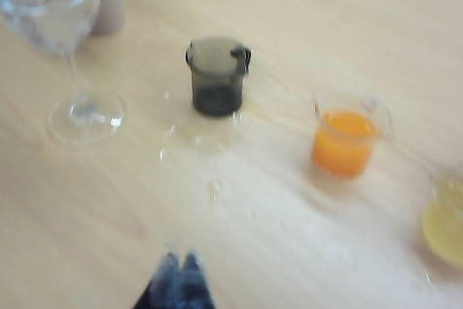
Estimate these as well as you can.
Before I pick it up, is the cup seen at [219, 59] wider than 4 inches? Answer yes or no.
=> no
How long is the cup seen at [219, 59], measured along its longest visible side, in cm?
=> 7.7 centimeters, roughly.
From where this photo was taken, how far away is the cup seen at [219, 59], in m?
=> The depth is 0.437 meters.
